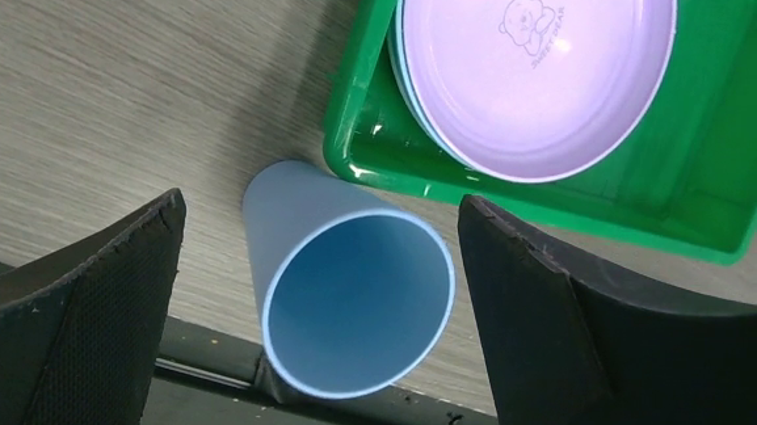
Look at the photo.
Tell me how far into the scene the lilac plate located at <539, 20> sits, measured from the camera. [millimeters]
Around 352 millimeters.
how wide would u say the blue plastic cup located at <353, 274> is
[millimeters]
Something like 84 millimeters.
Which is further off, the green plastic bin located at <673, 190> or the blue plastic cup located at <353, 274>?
The green plastic bin is further away.
